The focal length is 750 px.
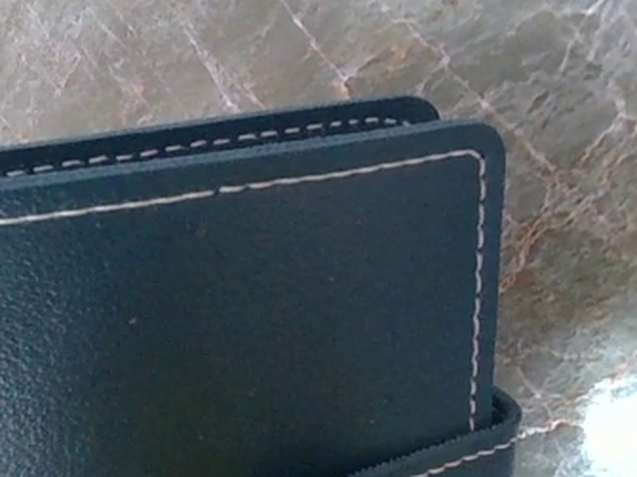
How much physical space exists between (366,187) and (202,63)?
0.222 ft

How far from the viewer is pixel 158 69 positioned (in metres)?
0.144

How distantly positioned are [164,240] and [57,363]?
0.052 feet

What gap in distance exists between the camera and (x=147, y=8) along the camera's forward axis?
0.141 metres

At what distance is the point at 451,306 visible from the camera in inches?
3.53

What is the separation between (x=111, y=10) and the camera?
0.481ft

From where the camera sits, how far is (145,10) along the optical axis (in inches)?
5.57

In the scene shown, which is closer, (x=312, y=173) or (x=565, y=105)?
(x=312, y=173)

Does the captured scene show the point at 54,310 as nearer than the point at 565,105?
Yes

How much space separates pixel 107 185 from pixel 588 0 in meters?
0.064

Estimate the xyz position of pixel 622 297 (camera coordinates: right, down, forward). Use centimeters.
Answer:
(4.3, 0.8, 10.5)

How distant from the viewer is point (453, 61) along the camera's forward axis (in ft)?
0.357

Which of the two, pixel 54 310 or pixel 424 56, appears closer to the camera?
pixel 54 310

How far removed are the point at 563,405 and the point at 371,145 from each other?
61mm

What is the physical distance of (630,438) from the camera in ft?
0.362

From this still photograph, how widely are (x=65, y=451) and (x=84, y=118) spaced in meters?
0.103

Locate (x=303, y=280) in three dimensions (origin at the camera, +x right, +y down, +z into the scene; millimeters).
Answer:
(-2, 5, 80)

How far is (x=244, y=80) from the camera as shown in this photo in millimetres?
133

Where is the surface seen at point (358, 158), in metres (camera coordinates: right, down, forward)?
(0.004, -0.008, 0.080)

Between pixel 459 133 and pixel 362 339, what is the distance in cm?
2.6

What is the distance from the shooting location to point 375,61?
116 millimetres
